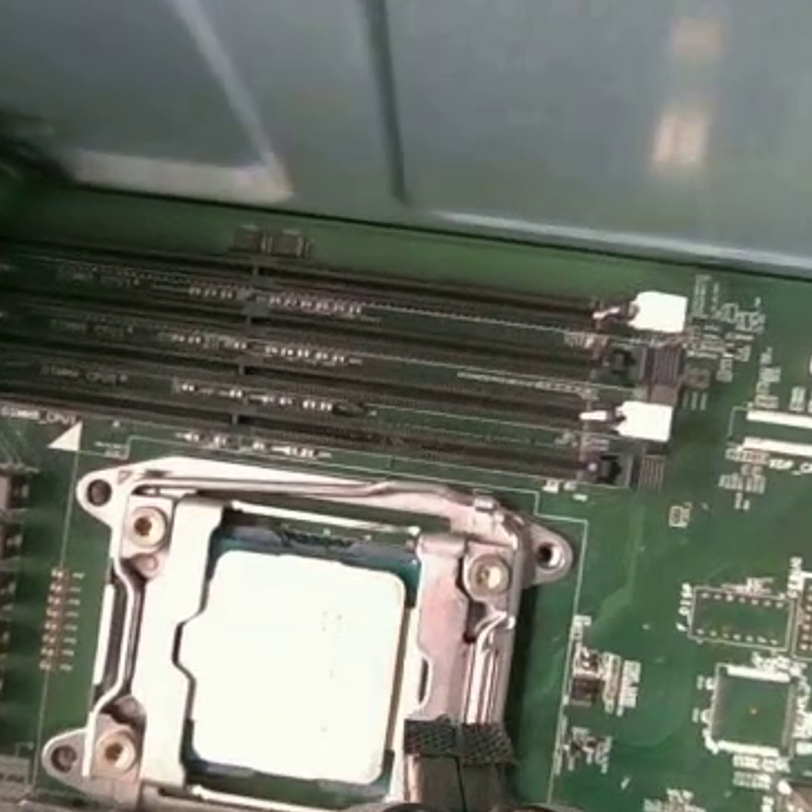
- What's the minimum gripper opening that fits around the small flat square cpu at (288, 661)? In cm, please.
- I'd estimate 4.4 centimeters.
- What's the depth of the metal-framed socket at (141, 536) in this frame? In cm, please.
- Somewhere near 18.1 centimeters.
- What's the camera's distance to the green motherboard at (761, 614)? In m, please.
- Around 0.182 meters.
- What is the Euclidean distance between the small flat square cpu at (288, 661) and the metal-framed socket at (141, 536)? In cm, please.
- It's about 4.0 centimeters.
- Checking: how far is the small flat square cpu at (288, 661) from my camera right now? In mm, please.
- It's 177 millimeters away.
